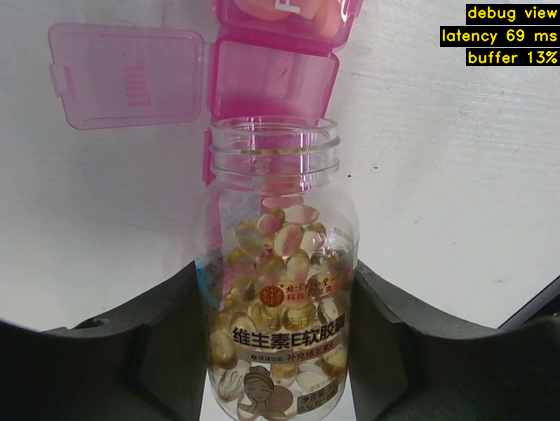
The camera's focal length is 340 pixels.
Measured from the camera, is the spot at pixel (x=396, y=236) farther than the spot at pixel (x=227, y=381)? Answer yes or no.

Yes.

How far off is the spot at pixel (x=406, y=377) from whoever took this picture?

6.5cm.

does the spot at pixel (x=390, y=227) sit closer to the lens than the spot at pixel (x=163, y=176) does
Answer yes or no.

No.

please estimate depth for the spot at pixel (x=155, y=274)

18.6cm.

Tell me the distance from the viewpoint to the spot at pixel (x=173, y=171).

14.3cm.

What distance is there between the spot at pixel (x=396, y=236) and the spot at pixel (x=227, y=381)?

12.0cm.

